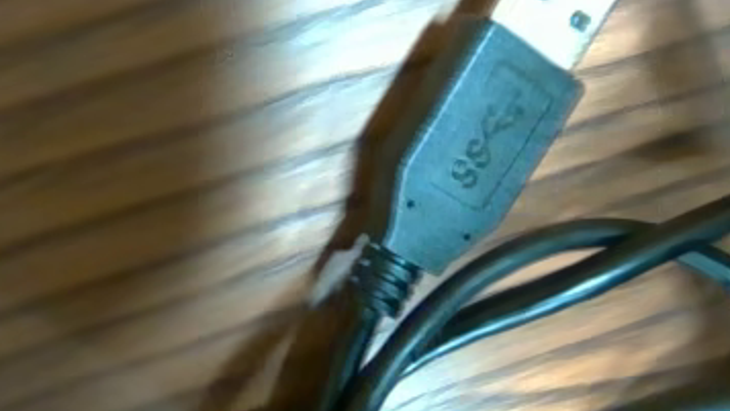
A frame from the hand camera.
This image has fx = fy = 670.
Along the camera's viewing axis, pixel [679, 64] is 9.9 centimetres out.
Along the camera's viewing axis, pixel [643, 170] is 10.2 centimetres out.
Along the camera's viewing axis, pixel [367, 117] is 8.6 centimetres out.
